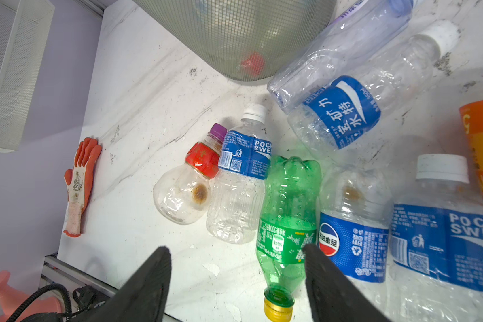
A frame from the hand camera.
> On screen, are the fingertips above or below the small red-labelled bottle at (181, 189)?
below
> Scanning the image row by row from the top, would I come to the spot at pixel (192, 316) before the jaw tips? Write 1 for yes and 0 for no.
0
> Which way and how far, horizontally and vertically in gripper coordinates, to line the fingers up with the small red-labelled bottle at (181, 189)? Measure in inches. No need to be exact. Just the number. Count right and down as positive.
-3, +3
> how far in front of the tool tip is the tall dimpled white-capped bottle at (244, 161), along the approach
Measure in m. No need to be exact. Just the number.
0.14
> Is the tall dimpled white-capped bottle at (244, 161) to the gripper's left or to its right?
right
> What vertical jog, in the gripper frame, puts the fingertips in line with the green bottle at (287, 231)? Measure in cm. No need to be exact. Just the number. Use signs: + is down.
+7
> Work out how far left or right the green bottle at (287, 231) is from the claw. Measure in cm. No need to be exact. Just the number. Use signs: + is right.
+5
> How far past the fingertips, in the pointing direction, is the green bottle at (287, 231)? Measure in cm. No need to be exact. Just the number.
7
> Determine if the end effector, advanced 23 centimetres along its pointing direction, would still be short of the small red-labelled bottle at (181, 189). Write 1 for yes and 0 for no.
0
